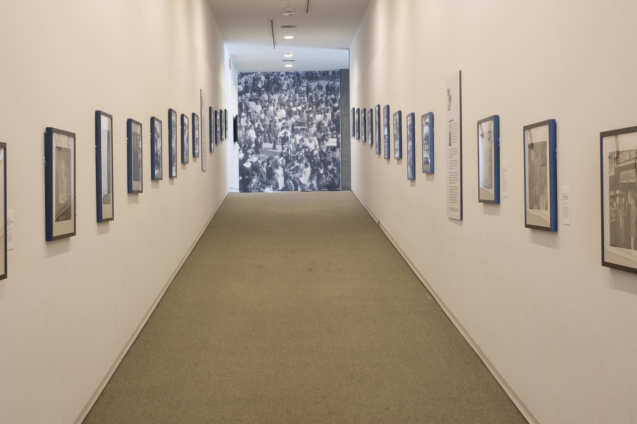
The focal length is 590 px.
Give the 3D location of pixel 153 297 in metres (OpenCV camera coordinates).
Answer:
(-1.64, 0.85, 5.83)

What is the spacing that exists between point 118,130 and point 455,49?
2.93 meters

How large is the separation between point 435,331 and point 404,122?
325 cm

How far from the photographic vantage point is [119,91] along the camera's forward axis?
456 cm

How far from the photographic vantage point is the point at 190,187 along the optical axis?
8.25 metres

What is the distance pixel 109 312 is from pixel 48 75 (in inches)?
74.3

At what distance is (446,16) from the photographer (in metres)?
5.47

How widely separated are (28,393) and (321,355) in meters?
2.53

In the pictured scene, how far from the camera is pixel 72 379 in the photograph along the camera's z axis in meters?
3.47

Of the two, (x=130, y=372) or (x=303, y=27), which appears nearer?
(x=130, y=372)

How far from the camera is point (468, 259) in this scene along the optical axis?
4.91m

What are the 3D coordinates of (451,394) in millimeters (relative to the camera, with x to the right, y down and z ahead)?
(926, 1274, 4171)

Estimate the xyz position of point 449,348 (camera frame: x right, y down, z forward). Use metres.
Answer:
(1.09, 1.13, 4.95)

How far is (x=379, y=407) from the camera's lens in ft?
13.2

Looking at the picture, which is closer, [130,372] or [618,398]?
[618,398]

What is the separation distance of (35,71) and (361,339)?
342 centimetres

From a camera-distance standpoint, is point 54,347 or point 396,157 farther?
point 396,157

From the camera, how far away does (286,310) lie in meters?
5.92

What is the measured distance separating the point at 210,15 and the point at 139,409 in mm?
8953

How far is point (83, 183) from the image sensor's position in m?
3.75

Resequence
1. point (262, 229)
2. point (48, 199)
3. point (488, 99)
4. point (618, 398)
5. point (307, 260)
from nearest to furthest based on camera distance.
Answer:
point (618, 398) → point (48, 199) → point (488, 99) → point (307, 260) → point (262, 229)

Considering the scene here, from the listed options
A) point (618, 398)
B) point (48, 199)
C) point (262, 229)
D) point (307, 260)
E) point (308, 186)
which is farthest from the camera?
point (308, 186)

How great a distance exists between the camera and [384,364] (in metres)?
4.70
